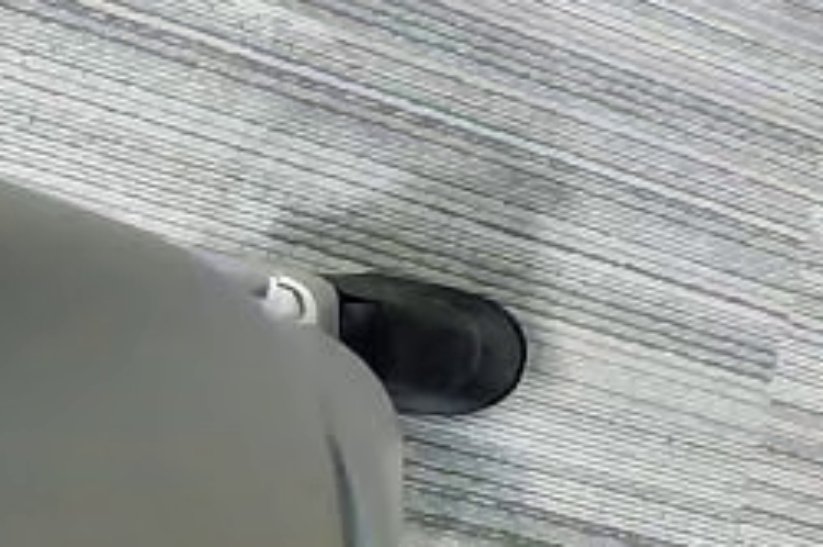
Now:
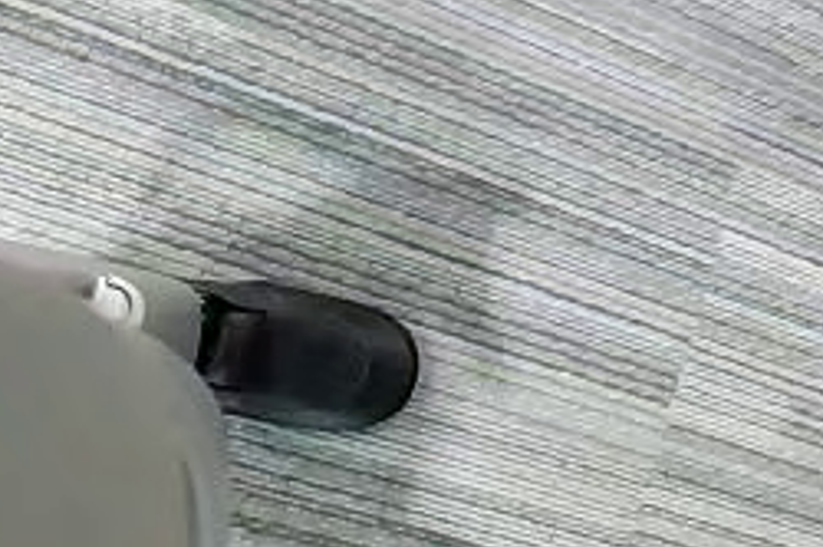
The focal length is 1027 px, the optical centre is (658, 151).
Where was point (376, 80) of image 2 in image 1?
[469, 72]
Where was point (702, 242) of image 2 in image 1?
[794, 218]
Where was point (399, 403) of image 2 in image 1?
[510, 387]
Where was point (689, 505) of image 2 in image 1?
[795, 480]
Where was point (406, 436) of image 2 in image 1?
[517, 418]
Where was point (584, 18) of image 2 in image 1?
[666, 1]
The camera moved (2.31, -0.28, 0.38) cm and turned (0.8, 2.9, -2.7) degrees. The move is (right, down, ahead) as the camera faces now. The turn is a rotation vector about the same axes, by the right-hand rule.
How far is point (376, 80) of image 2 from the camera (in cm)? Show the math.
In image 1: (469, 72)
Lens distortion: small
Without the rotation = (469, 72) rotated by (-0.8, -2.9, 2.7) degrees = (419, 76)
Shift in x = 419 - 376 = 43 px
Pixels from centre = 419 - 658 = -239 px
Depth = (focal length × move right - pixels from centre × move ahead) / shift = (1027 × 2.31 - (-239) × 0.38) / 43 = (2372.37 - (-90.82)) / 43 = 2463.19 / 43 = 57.3 cm
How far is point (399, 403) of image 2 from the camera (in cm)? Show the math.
In image 1: (510, 387)
Lens distortion: small
Without the rotation = (510, 387) rotated by (-0.8, -2.9, 2.7) degrees = (444, 396)
Shift in x = 444 - 399 = 45 px
Pixels from centre = 444 - 658 = -214 px
Depth = (focal length × move right - pixels from centre × move ahead) / shift = (1027 × 2.31 - (-214) × 0.38) / 45 = (2372.37 - (-81.32)) / 45 = 2453.69 / 45 = 54.5 cm
